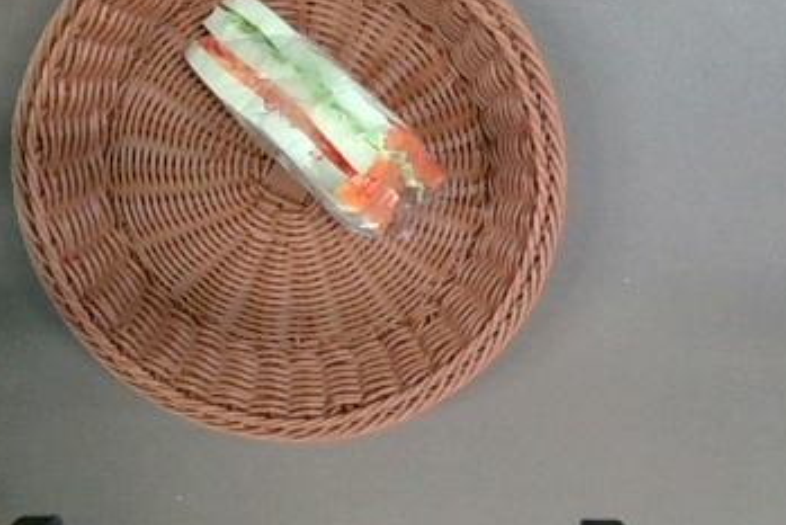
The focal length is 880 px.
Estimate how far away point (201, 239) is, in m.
0.51
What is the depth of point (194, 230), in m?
0.51
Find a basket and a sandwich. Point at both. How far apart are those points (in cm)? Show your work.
Basket: pixel (118, 267), depth ≈ 50.7 cm
Sandwich: pixel (314, 116), depth ≈ 39.7 cm
Offset in the image plane ≈ 14.2 cm
Depth offset = 50.7 - 39.7 = 11.0 cm
Distance = √(offset in the image plane² + depth offset²) = √(14.2² + 11.0²) = 18.0 cm
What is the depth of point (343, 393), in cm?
50.7
